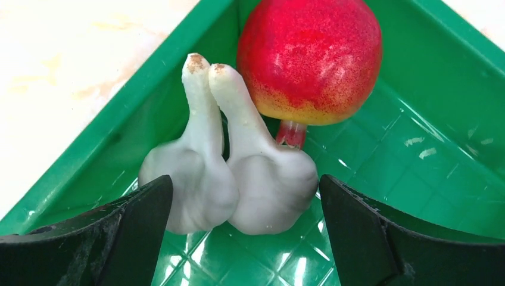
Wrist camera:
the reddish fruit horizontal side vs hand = right
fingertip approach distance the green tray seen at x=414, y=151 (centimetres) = 2.8
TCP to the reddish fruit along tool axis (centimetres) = 1.6
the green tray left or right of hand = right
